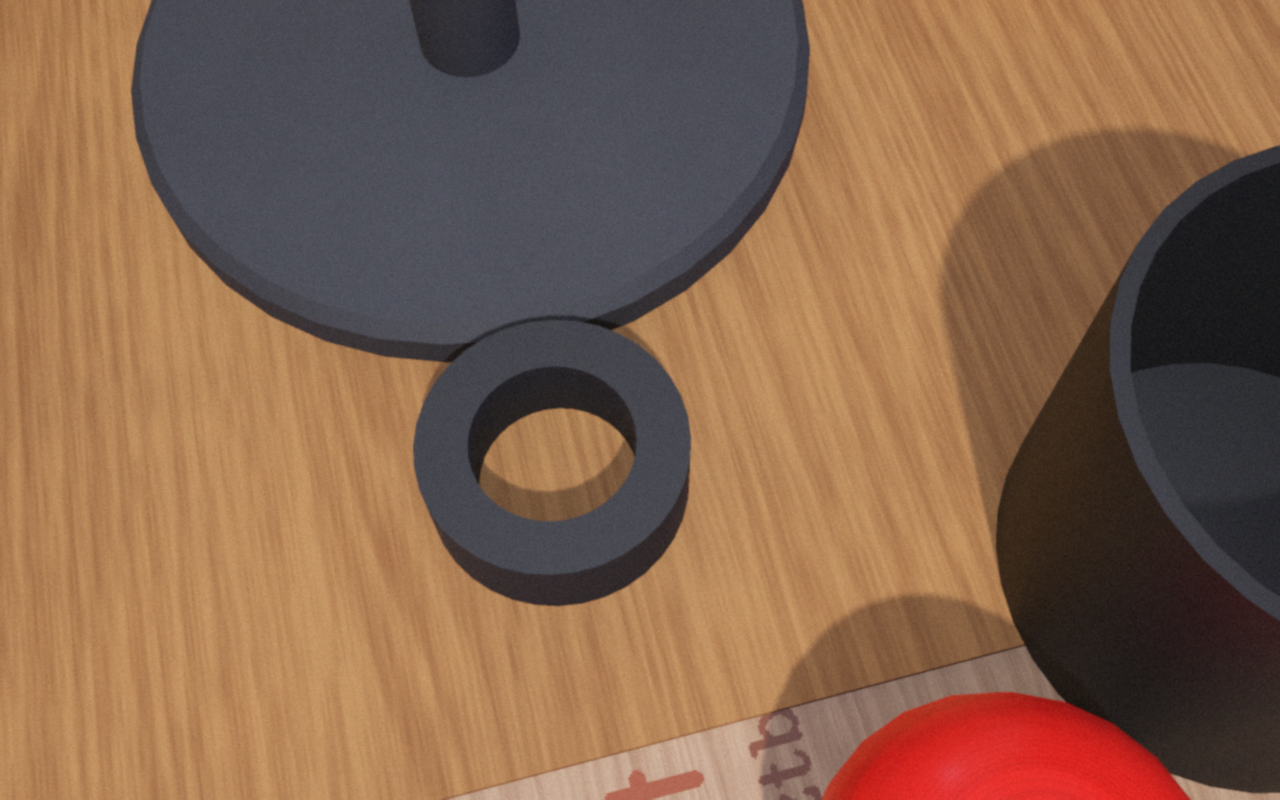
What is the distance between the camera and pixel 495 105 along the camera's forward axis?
0.981 ft

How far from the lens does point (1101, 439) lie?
0.204 metres

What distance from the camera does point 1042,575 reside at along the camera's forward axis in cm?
24.0

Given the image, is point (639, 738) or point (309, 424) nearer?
point (639, 738)

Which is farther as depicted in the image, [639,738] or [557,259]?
[557,259]

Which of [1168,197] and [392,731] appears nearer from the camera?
[392,731]

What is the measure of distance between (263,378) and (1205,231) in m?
0.184

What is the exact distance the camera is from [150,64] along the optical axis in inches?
12.03

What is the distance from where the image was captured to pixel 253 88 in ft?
0.992

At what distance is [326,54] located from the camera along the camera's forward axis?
0.306m

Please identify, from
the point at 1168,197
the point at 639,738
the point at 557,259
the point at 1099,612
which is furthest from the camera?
the point at 1168,197

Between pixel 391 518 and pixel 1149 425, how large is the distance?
0.501ft

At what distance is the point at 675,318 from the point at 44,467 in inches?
5.23

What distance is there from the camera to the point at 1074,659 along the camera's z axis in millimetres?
241

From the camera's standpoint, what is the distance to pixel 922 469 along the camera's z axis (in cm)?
27.5

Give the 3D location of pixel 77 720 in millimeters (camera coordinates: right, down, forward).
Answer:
(-105, 60, 256)

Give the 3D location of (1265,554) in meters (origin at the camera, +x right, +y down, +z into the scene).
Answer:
(0.120, 0.030, 0.262)

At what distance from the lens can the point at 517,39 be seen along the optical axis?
0.305 metres

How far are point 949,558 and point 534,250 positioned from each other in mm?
104

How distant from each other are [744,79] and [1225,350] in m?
0.115

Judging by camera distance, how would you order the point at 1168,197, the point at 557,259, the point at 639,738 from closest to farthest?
the point at 639,738 → the point at 557,259 → the point at 1168,197

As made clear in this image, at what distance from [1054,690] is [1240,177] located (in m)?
0.101

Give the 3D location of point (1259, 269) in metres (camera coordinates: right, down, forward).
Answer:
(0.112, -0.024, 0.247)
